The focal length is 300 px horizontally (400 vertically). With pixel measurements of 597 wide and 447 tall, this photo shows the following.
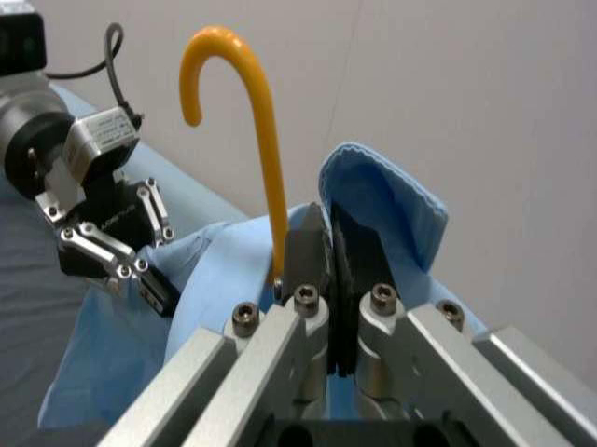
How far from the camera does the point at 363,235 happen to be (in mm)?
120

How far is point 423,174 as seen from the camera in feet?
1.925

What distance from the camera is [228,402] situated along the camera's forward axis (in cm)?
6.0

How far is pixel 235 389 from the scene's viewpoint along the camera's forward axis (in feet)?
0.206

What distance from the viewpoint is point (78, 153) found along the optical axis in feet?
0.848

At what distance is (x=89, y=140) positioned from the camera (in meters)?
0.253

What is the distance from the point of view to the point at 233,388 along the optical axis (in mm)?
63
